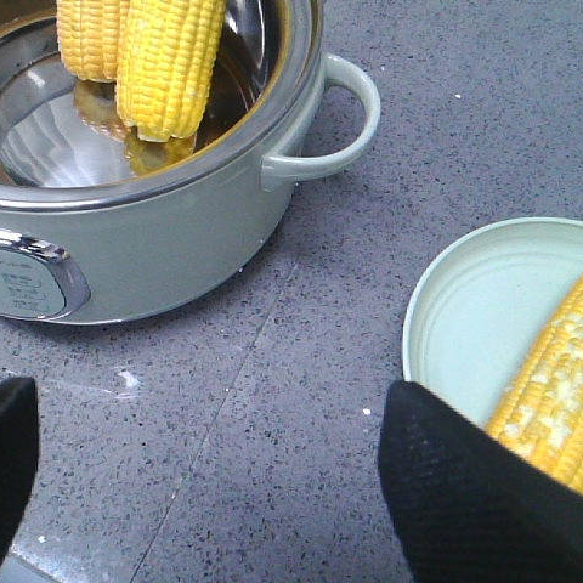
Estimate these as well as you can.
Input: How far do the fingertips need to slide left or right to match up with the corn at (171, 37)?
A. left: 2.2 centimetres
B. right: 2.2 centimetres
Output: A
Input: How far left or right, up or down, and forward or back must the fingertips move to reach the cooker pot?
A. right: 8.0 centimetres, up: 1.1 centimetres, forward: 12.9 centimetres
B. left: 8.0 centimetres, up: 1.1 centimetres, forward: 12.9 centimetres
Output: B
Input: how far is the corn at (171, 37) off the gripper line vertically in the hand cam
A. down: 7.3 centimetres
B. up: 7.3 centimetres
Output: B
